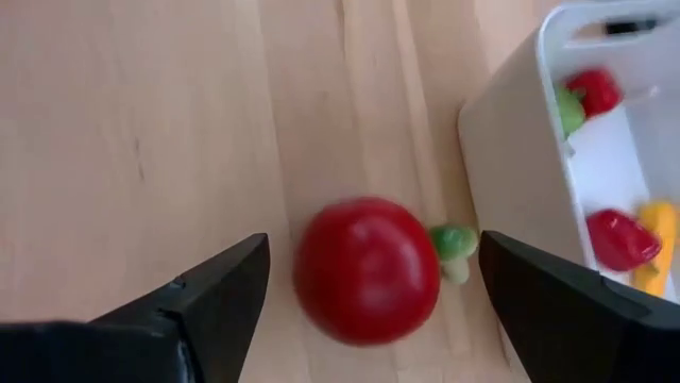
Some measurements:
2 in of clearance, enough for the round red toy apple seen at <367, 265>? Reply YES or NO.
NO.
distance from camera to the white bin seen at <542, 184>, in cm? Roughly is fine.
About 15 cm.
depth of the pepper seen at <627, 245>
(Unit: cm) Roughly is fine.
About 19 cm.
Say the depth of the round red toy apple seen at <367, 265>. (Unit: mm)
About 139 mm.
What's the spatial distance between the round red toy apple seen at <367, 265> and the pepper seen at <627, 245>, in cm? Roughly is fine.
About 16 cm.
